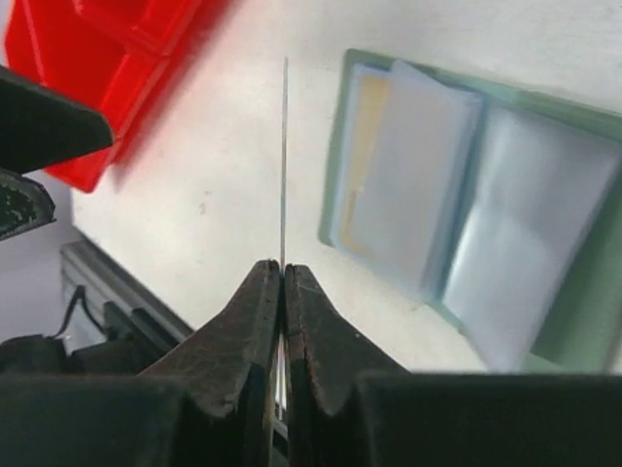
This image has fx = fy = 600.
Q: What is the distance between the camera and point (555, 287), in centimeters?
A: 22.6 cm
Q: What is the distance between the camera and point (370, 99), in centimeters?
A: 29.0 cm
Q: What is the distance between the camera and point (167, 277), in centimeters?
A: 53.4 cm
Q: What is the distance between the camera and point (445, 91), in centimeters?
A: 25.4 cm
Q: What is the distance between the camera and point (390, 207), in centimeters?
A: 28.7 cm
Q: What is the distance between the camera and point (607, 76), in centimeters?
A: 19.9 cm
